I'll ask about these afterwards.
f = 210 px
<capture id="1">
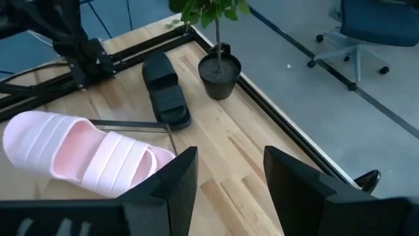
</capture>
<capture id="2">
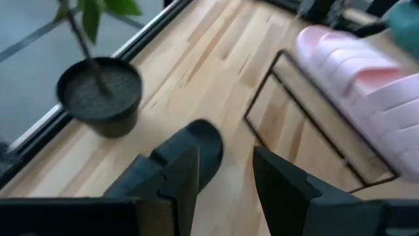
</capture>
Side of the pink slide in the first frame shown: left.
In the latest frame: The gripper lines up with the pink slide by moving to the right.
